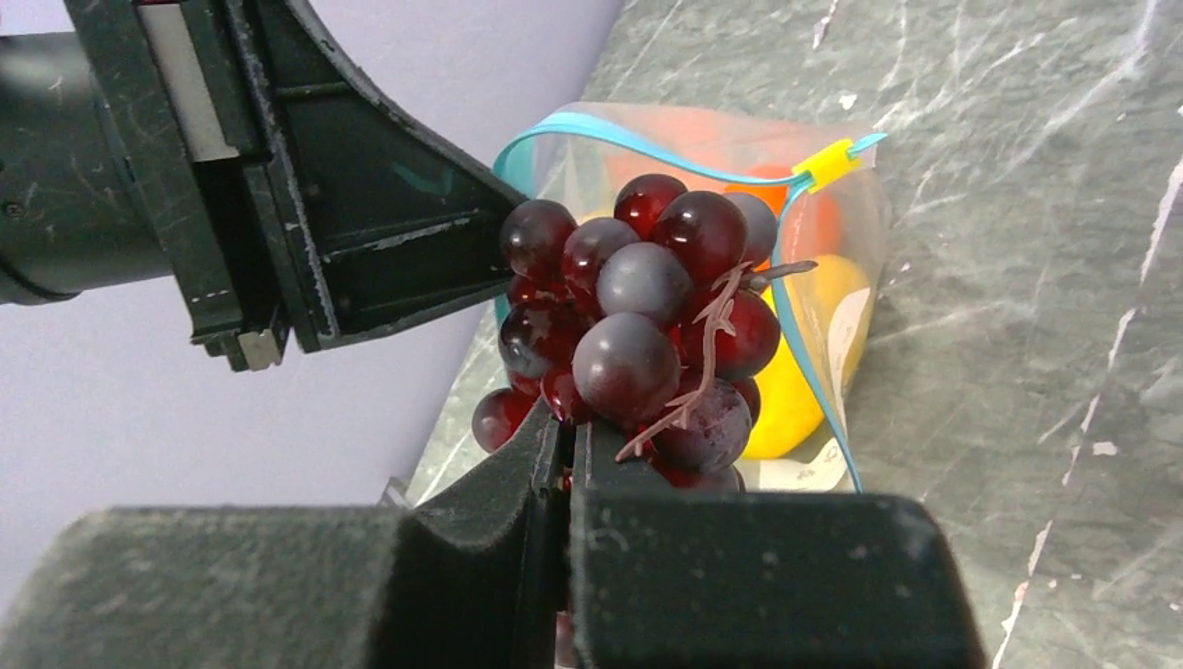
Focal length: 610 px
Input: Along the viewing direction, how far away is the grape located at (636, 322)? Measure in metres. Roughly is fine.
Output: Roughly 0.11 m.
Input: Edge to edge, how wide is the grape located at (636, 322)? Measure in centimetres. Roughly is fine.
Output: I'd estimate 2 cm.
